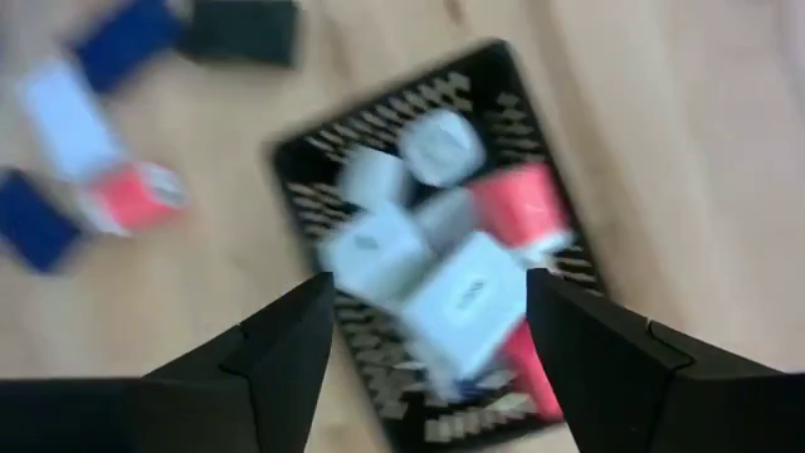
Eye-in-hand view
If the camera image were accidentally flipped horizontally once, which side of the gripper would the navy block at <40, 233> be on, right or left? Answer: right
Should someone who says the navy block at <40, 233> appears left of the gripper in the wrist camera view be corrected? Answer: no
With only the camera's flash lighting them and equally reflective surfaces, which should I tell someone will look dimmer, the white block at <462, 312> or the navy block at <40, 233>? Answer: the navy block
